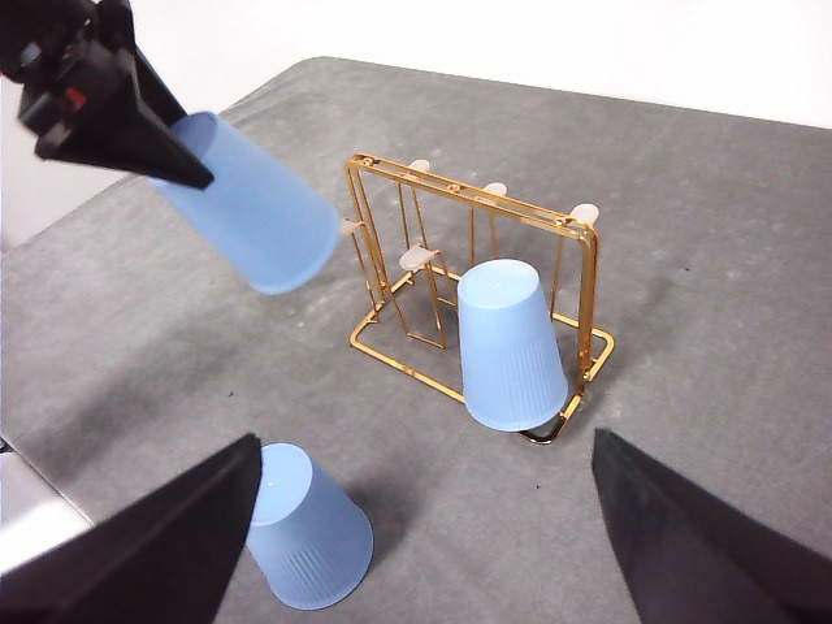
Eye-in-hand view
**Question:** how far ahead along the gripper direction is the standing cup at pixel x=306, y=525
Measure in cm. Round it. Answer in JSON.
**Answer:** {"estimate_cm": 19}

